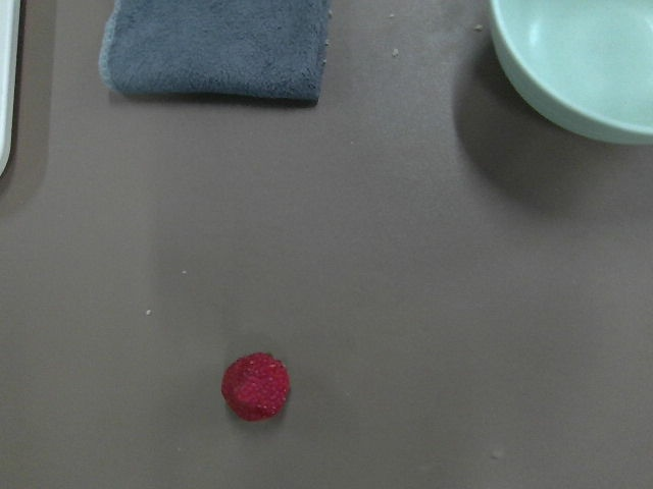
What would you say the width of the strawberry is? 3.1 centimeters
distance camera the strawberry 21.3 centimeters
